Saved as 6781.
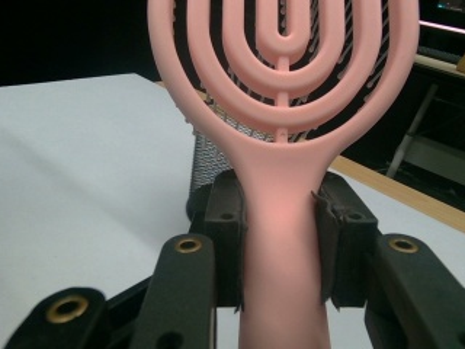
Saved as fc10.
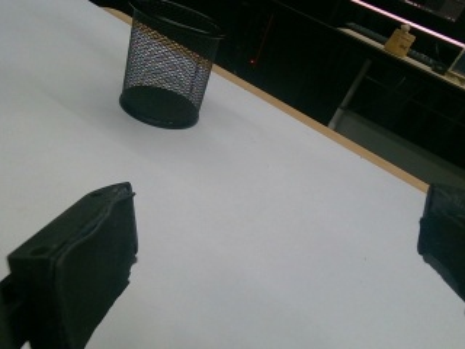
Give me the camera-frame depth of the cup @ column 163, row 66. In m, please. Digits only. 0.282
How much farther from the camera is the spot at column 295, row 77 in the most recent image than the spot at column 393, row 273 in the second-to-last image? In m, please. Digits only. 1.668
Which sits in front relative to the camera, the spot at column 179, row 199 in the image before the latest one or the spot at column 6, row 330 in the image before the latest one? spot at column 6, row 330 in the image before the latest one
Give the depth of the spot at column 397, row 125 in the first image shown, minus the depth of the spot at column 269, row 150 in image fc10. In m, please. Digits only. 1.157
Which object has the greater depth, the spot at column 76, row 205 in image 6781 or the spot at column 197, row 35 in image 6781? spot at column 76, row 205 in image 6781
